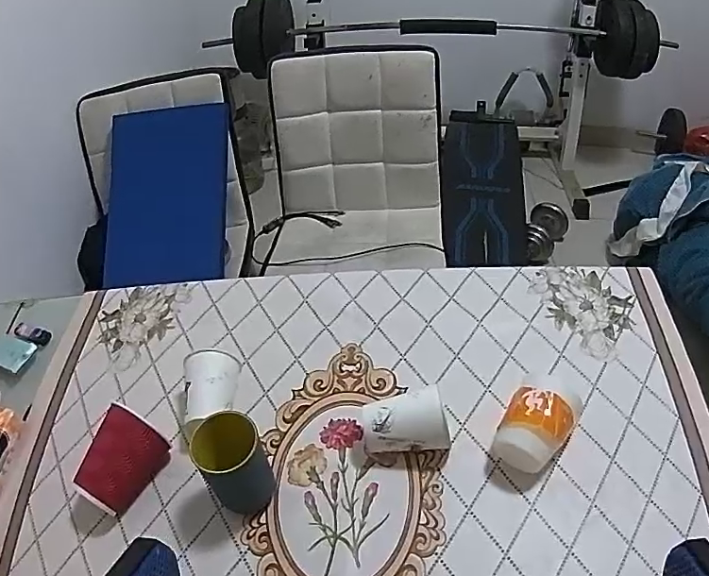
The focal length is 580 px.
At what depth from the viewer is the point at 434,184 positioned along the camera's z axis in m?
1.461

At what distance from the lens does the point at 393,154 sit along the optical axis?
1430mm

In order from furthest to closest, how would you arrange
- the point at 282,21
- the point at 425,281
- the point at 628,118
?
1. the point at 628,118
2. the point at 282,21
3. the point at 425,281

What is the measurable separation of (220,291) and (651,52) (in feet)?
5.851

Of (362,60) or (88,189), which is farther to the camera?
(88,189)

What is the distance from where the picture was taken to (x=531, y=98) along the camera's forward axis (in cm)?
238.5

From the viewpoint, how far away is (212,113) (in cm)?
132.1

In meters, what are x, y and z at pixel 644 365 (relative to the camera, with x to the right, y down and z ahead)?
(0.380, 0.095, 0.693)

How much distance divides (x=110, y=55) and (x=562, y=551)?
5.403ft

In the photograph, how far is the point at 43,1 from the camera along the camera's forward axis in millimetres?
1121

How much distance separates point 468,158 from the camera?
2.126 meters

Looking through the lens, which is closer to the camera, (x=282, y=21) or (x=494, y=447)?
(x=494, y=447)

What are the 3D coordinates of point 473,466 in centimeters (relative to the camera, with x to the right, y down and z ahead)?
(13.1, 19.7, 61.4)

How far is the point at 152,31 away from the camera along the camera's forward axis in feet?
5.742

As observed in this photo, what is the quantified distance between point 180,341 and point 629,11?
1.886 meters

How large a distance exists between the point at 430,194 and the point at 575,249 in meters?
0.806

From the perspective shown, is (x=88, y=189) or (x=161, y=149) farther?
(x=88, y=189)

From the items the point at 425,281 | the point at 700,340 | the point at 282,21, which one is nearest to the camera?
the point at 425,281

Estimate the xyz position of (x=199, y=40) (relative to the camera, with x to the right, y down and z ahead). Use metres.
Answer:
(-0.653, -1.038, 2.208)

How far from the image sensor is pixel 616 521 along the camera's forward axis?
541 millimetres

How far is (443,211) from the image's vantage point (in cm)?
151.0

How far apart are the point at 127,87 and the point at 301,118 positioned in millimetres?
459

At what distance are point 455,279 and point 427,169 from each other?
665 millimetres
